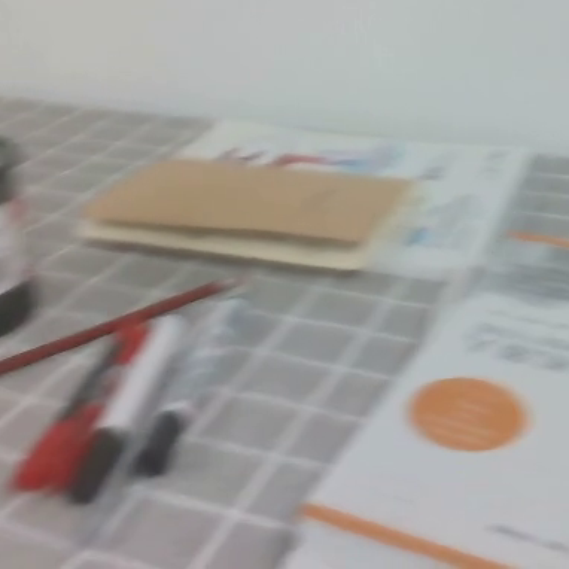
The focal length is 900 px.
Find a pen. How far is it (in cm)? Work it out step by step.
Pixel: (188, 386)
Opposite edges: (173, 378), (205, 392)
Span in pixels = sqrt((205 - 173)^2 + (392 - 378)^2) = 35 px
Real span: about 1.9 cm
Depth = focal length * real span / span in pixels = 900 * 1.9 / 35 = 48.9 cm
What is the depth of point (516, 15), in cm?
76.4
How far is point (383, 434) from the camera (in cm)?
38.0
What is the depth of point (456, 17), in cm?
78.6
